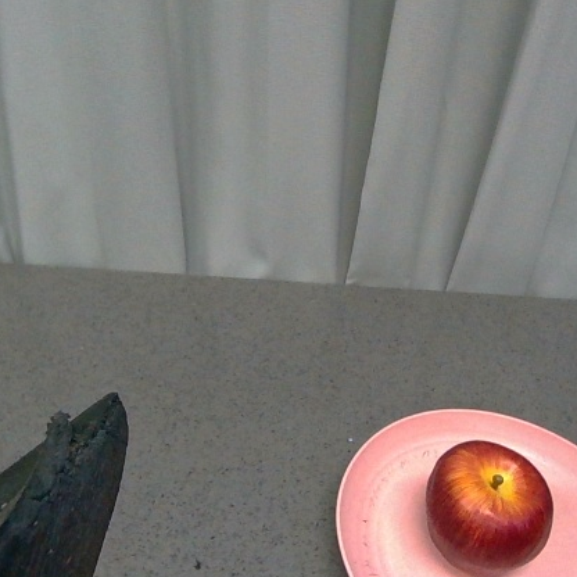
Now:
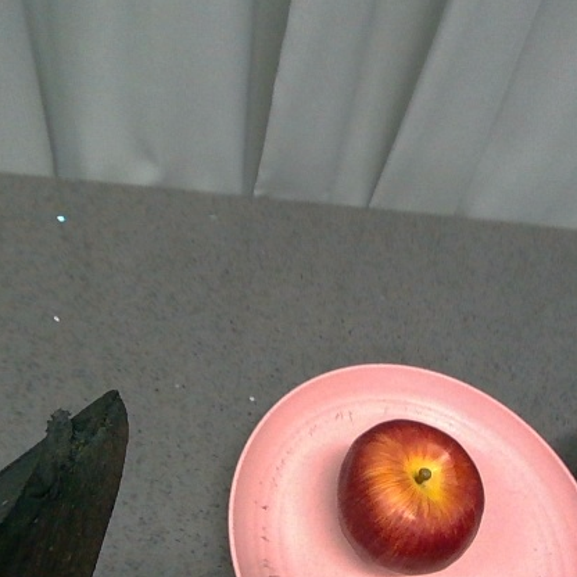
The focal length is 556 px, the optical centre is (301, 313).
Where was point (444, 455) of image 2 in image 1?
[514, 466]
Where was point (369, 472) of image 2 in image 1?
[450, 476]
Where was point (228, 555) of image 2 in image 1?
[335, 555]
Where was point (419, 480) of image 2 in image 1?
[494, 485]
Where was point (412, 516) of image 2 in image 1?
[488, 510]
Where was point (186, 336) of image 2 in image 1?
[295, 391]
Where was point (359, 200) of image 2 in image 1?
[437, 285]
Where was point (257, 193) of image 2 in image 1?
[348, 282]
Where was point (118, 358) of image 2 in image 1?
[241, 407]
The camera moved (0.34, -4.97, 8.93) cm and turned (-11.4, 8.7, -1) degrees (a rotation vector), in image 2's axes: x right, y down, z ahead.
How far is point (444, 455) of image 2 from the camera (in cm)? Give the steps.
Same point in image 1: (514, 466)
Lens distortion: small
Corrected for the turn = (514, 466) rotated by (11.4, -8.7, 1) degrees = (415, 350)
Shift in y = 350 − 455 = -105 px
Pixels from centre = 350 − 313 = 37 px
Depth = (focal length × move down − pixels from centre × move ahead) / shift = (556 × (-4.97) − 37 × 8.93) / (-105) = (-2763.32 − 330.41) / (-105) = -3093.73 / (-105) = 29.5 cm
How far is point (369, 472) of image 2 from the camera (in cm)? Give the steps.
Same point in image 1: (450, 476)
Lens distortion: small
Corrected for the turn = (450, 476) rotated by (11.4, -8.7, 1) degrees = (357, 360)
Shift in y = 360 − 472 = -112 px
Pixels from centre = 360 − 313 = 47 px
Depth = (focal length × move down − pixels from centre × move ahead) / shift = (556 × (-4.97) − 47 × 8.93) / (-112) = (-2763.32 − 419.71) / (-112) = -3183.03 / (-112) = 28.4 cm
